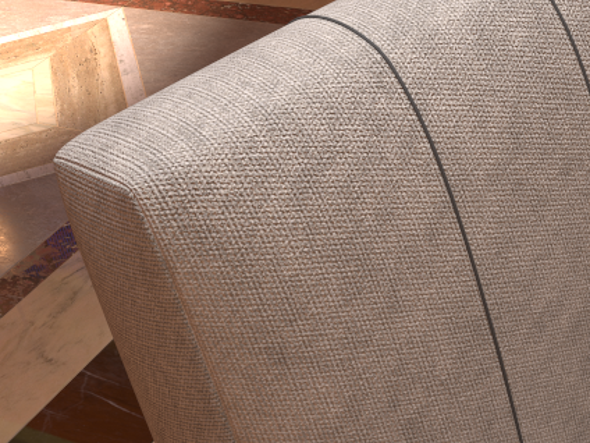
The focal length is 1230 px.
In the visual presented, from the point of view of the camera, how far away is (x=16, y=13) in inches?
138

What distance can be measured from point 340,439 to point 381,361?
2.2 inches

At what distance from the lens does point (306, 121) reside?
755 millimetres

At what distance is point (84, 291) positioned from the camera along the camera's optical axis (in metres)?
2.33

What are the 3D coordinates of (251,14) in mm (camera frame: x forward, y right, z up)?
(3224, -114, 541)

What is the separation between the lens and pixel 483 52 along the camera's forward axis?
0.82 meters

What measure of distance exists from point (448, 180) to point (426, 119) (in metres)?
0.04

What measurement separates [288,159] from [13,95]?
2.45 metres

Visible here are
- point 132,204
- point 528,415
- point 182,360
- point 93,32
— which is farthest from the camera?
point 93,32

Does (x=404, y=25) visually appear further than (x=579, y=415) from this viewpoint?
No

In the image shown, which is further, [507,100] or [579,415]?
[579,415]

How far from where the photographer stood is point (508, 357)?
2.82 ft

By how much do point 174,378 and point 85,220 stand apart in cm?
11

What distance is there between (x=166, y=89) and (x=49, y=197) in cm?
189

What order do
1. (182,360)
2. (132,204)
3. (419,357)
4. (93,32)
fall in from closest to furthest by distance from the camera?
(132,204)
(182,360)
(419,357)
(93,32)

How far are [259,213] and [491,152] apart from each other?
180mm

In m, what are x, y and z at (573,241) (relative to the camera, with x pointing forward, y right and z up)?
(0.88, 0.20, -0.01)

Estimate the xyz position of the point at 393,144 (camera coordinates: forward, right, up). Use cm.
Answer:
(78, 6, 5)

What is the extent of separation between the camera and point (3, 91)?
3.11 metres

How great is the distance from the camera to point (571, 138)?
860mm

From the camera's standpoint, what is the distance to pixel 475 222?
82 centimetres

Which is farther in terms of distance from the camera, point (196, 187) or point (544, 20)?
point (544, 20)

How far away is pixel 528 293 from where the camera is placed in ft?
2.82
